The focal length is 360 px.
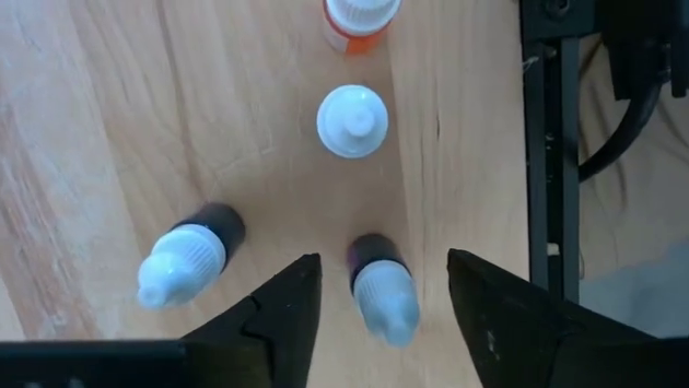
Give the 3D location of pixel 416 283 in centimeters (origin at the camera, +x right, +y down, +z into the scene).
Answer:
(2.6, 3.3, 12.9)

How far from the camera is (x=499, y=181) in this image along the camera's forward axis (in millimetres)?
123

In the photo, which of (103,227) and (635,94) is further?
(103,227)

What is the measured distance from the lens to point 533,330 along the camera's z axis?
0.064 metres

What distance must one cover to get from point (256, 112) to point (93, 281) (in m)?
0.081

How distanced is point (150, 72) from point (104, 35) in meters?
0.016

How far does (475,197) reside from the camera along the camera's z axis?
12.4 cm

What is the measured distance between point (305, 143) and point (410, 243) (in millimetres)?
50

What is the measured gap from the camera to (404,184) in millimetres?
121

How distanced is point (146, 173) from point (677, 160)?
0.702 feet

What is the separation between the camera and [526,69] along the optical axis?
0.382 ft

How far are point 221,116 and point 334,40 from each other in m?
0.042

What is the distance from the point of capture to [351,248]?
0.123 metres

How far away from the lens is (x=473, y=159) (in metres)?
0.121

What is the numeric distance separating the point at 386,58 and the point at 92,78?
91mm

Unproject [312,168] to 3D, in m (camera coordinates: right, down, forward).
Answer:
(-0.011, -0.008, 0.118)

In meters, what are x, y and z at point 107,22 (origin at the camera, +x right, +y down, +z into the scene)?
(-0.070, -0.051, 0.106)

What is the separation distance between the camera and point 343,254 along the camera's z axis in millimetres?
125

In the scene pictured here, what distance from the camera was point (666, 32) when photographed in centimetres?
8.2

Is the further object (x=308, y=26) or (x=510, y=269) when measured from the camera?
(x=510, y=269)

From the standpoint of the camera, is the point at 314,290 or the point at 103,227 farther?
the point at 103,227
